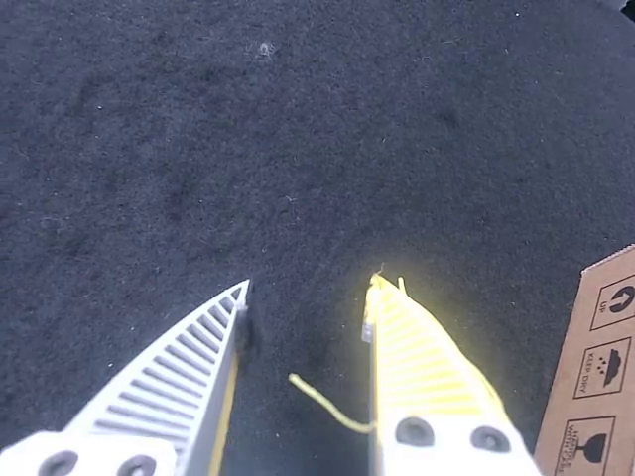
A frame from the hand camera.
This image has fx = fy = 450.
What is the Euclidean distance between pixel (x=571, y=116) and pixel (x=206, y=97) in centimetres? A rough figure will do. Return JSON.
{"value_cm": 20}

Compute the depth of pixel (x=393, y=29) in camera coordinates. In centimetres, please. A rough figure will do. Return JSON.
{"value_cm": 25}

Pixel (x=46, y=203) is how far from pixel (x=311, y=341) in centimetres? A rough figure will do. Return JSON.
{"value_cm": 11}

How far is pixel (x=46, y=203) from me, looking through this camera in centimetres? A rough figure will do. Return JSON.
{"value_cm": 17}

